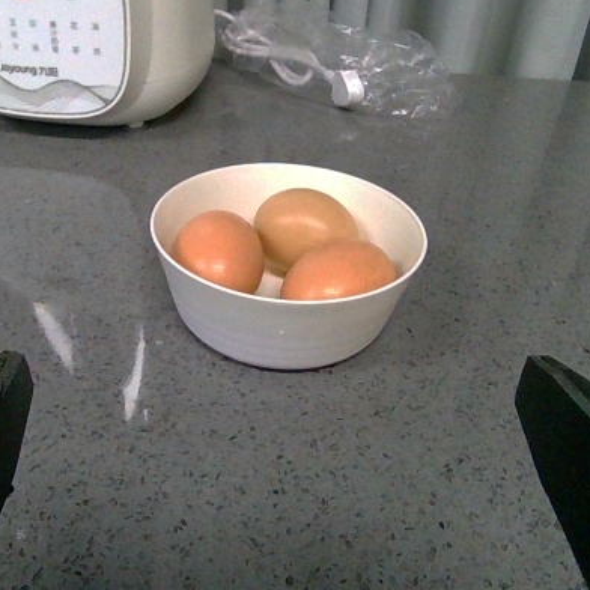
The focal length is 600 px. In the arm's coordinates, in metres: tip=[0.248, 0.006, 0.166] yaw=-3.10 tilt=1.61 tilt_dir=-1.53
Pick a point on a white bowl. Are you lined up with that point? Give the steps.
White bowl: at (282, 336)
Going straight down, the gripper lands: below the picture
Error right in the picture ≈ 0.016 m
Error up in the picture ≈ 0.108 m
Picture right, in the arm's axes = (cos(yaw), sin(yaw)) = (cos(-3.10), sin(-3.10)) = (-0.999, -0.042)
Picture up, in the arm's axes = (-sin(yaw), cos(yaw)) = (0.042, -0.999)
Move = error right × picture right + error up × picture up = 0.016 × (-0.999, -0.042) + 0.108 × (0.042, -0.999) = (-0.011, -0.109) m
New position = tip + move = (0.248, 0.006) + (-0.011, -0.109) = (0.237, -0.103) m
Length of the move = √((-0.011)² + (-0.109)²) = 0.110 m
Lined up (within 0.02 m)? 0.110 ≥ 0.02, so no
